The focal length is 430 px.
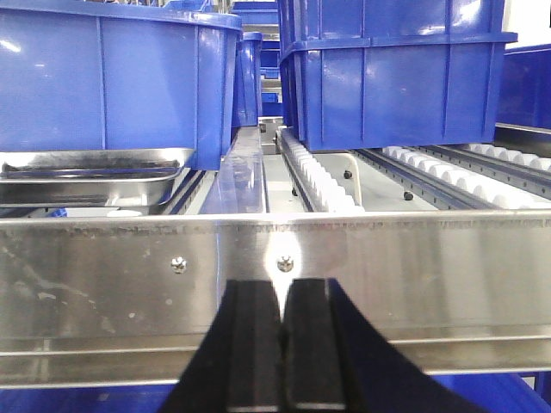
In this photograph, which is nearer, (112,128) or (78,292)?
(78,292)

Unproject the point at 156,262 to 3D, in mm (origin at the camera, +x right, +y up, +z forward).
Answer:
(-64, -38, 230)

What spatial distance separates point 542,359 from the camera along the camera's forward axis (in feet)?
0.817

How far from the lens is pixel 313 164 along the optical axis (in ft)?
1.881

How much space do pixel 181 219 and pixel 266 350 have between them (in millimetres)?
153

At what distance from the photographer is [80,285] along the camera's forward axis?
0.230m

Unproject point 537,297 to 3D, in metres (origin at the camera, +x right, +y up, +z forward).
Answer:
(0.147, -0.059, 0.240)

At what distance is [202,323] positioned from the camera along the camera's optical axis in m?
0.233

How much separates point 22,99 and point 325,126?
1.396 ft

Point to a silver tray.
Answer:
(86,176)

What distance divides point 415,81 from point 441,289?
510 millimetres

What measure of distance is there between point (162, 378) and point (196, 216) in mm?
94

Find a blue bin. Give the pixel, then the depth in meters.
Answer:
(103, 77), 0.448 meters

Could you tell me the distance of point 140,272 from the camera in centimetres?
23.0

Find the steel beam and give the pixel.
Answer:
(448,258)

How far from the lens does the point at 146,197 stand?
335 mm

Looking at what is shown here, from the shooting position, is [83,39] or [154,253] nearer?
[154,253]

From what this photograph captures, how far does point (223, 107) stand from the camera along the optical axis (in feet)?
1.604

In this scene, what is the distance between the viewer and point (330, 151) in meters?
0.713

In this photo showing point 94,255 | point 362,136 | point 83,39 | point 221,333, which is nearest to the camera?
point 221,333
